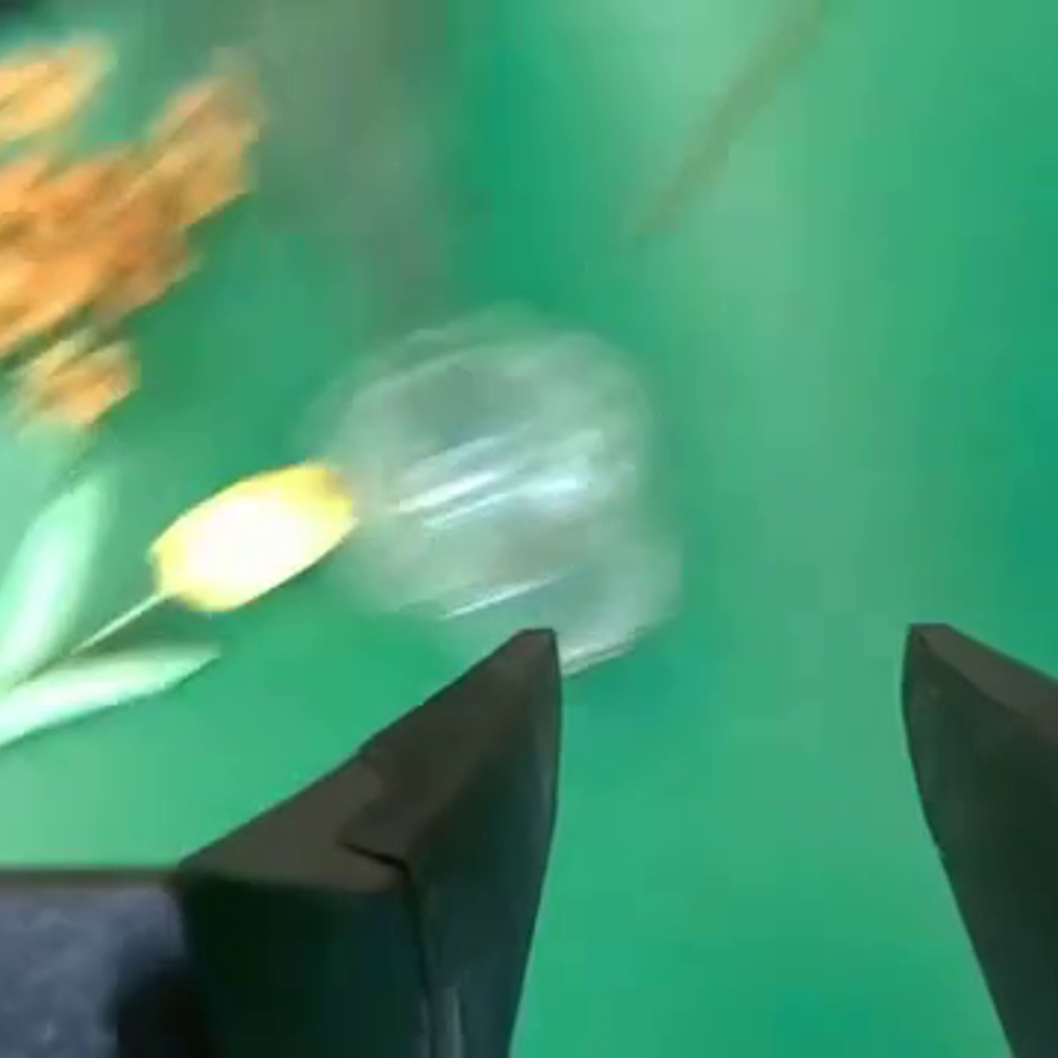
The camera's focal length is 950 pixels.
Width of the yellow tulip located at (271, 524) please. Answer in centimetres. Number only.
3.3
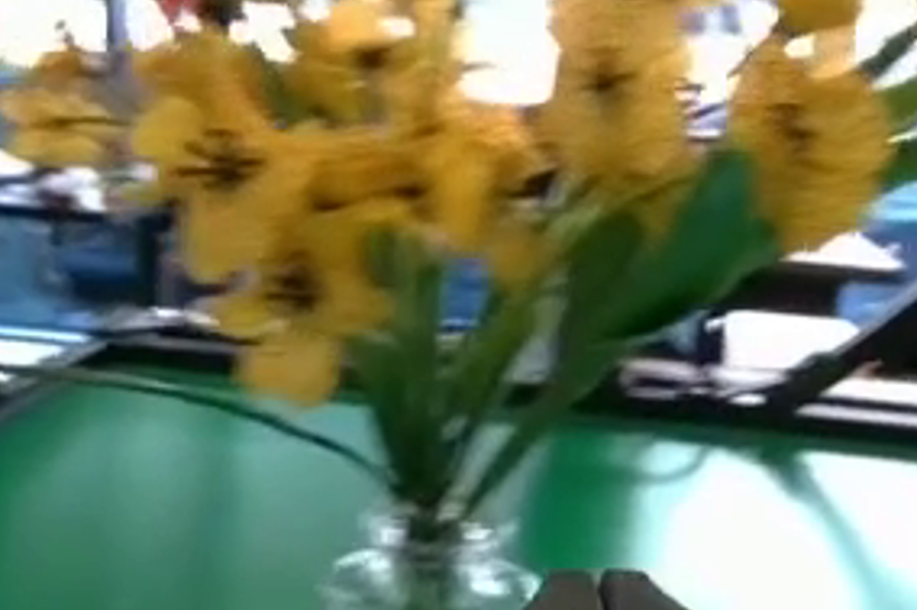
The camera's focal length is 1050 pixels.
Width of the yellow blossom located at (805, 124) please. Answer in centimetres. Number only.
2.3
